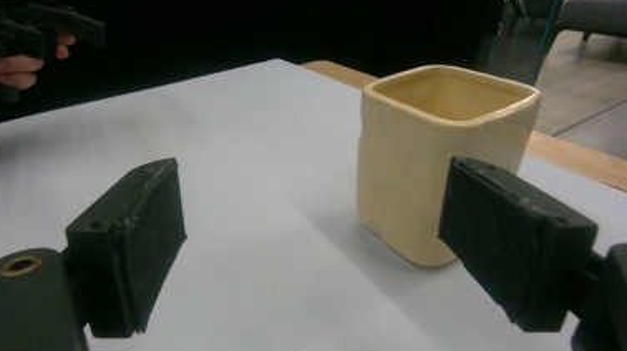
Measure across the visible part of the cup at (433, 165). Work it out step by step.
Actual size ≈ 13.7 cm
Opposite edges: (410, 261), (458, 68)
Apparent size = sqrt((458 - 410)^2 + (261 - 68)^2) = 199 px
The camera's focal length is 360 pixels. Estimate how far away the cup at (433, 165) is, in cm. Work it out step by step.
Depth = focal length * actual size / apparent size = 360 * 13.7 / 199 = 24.8 cm
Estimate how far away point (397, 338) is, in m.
0.203
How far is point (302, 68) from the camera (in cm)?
64.6
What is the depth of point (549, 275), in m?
0.064
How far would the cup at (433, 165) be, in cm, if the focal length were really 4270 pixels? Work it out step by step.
Depth = focal length * actual size / apparent size = 4270 * 13.7 / 199 = 294.0 cm
